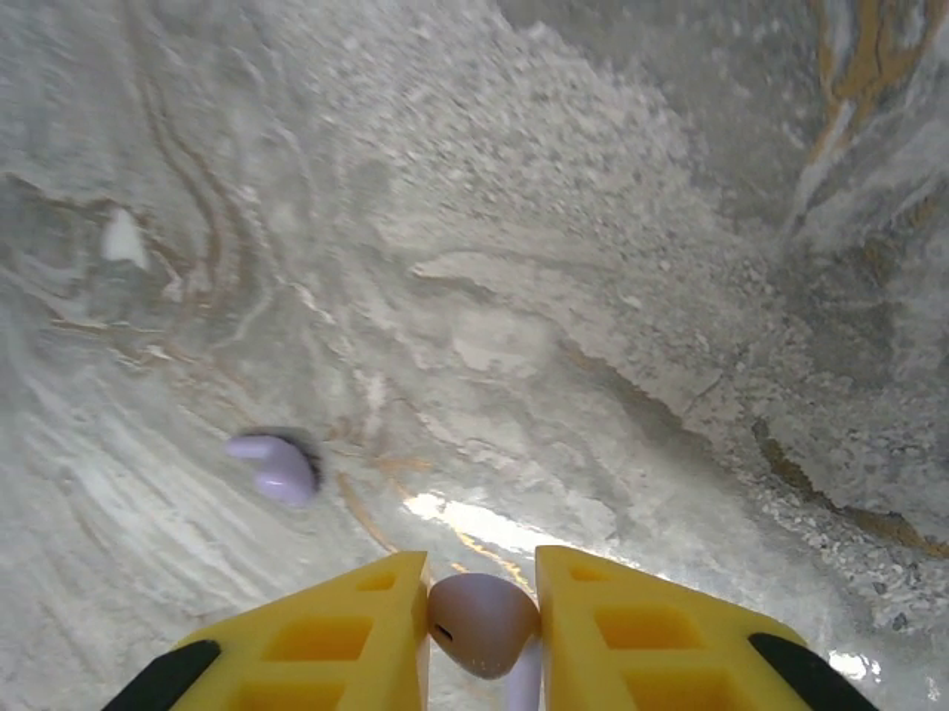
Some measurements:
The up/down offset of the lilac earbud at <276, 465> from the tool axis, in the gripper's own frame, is 0.020 m down.
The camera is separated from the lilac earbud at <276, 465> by 0.154 m.
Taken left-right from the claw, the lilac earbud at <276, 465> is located 0.054 m to the left.
